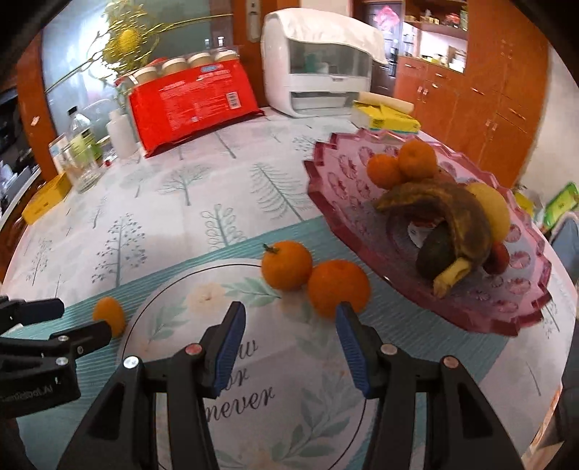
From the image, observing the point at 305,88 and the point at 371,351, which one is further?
the point at 305,88

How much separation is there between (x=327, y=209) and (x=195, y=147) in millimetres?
362

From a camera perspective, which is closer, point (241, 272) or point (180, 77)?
point (241, 272)

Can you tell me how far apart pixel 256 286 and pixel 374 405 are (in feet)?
0.43

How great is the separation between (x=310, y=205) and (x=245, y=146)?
0.20m

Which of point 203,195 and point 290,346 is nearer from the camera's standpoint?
point 290,346

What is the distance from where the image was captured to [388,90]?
6.800 ft

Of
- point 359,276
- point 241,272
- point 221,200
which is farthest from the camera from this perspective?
point 221,200

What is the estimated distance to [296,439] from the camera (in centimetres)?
10.3

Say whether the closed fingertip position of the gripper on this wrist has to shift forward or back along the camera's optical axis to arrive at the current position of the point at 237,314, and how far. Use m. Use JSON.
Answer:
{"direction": "back", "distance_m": 0.028}

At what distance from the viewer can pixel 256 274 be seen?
18.8cm

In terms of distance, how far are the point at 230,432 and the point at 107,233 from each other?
282 mm

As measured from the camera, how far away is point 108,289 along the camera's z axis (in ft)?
0.56

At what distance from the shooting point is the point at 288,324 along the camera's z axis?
0.16 meters

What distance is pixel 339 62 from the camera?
1.246ft

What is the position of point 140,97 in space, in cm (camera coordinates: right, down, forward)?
(-29.7, -30.1, 28.6)

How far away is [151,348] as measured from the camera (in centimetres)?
14.0

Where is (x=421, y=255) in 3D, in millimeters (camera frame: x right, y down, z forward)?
(116, 6, 172)

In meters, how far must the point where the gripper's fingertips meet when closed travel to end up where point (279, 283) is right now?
0.03

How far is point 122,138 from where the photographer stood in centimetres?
36.5

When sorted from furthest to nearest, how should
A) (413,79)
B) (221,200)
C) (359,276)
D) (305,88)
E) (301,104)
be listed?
(413,79) → (301,104) → (305,88) → (221,200) → (359,276)

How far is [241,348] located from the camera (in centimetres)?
14.6

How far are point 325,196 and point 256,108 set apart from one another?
1.477ft

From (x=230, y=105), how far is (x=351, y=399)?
0.54m

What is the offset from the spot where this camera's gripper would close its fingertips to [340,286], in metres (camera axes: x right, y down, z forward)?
(0.032, -0.012, 0.011)

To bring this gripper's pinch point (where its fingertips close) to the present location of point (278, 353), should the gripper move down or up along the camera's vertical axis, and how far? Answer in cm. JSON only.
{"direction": "down", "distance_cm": 3.7}

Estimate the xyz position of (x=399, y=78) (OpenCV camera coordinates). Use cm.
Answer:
(103.6, -161.4, 143.2)
